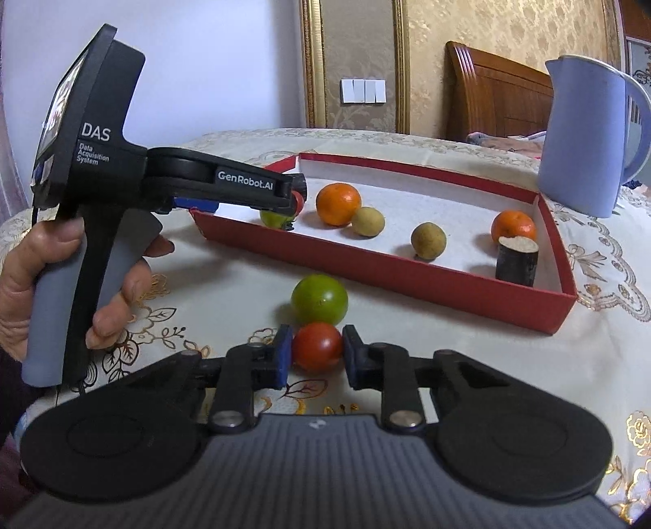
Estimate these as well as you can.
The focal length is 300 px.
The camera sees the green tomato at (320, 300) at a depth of 16.8 centimetres.
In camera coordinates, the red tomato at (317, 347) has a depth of 12.8 centimetres.
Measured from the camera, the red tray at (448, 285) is 17.7 centimetres away.
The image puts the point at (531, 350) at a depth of 14.8 centimetres.
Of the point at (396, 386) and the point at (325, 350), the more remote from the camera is the point at (325, 350).
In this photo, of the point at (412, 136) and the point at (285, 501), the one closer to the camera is the point at (285, 501).
